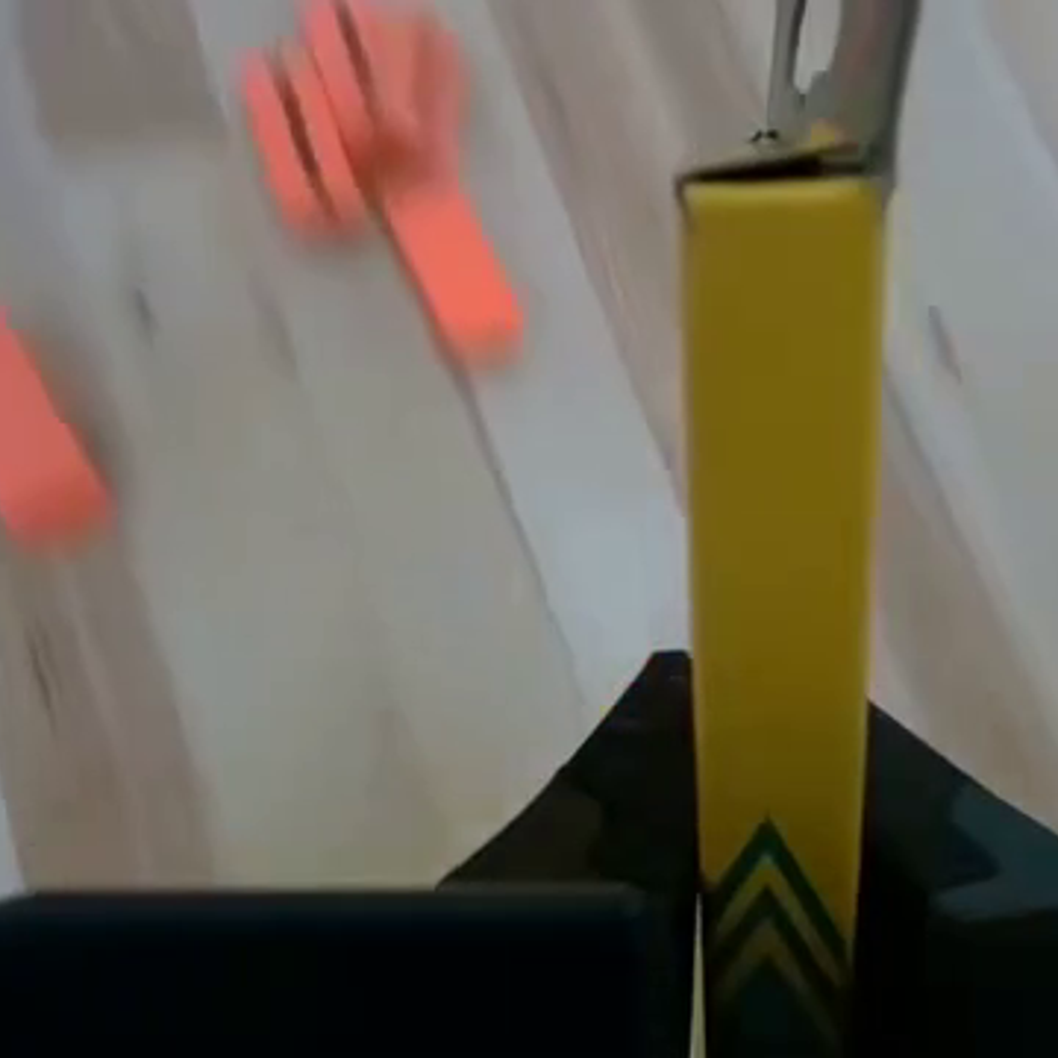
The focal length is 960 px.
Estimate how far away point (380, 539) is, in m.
0.250
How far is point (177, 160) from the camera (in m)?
0.268
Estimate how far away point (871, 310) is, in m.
0.055
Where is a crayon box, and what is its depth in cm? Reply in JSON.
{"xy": [777, 504], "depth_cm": 5.9}
